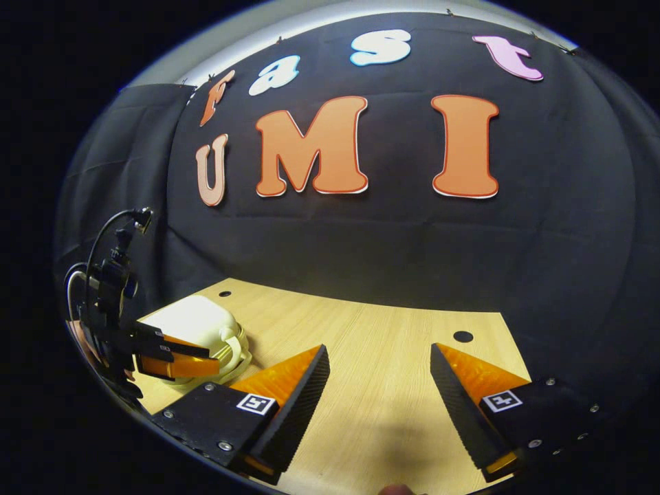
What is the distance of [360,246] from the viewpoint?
0.581 metres

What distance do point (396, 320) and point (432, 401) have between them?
11.69 inches

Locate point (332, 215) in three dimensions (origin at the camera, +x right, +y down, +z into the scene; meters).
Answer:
(0.005, -0.094, 0.577)

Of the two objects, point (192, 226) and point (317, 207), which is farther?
point (192, 226)

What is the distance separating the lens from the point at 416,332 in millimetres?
487

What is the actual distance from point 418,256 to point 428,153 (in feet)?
0.943

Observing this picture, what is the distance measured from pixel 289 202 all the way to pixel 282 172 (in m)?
0.100

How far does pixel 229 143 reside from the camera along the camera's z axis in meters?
0.663

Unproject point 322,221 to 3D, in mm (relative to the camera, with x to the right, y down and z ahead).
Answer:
(-21, -78, 596)

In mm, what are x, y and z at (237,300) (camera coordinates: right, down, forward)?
(-343, 207, 736)

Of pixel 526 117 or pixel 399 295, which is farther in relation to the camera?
pixel 399 295

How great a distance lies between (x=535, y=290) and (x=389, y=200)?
1.614 ft

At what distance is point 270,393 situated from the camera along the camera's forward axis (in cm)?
8.3

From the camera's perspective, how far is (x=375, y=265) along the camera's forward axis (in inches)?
23.12

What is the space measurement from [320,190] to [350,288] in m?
0.335

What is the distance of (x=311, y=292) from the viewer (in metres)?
0.737

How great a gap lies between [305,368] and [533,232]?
1.846 ft

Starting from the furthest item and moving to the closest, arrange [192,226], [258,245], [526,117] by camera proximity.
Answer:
[192,226], [258,245], [526,117]

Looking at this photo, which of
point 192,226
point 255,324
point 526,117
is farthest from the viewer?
point 192,226

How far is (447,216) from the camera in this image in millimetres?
452

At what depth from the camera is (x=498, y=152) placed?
345 millimetres

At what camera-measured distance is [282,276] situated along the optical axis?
2.493ft

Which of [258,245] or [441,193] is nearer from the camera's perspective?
[441,193]
